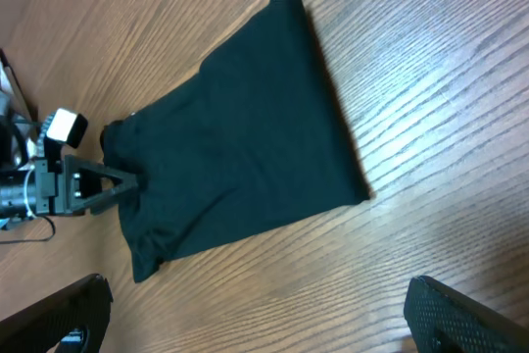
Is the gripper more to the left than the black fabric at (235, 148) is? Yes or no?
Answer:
No
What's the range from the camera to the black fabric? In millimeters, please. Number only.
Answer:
335
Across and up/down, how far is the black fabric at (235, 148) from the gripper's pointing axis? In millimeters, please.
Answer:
25 left / 43 down
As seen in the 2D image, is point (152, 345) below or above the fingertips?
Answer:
Below
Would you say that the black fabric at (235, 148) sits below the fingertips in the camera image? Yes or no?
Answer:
No
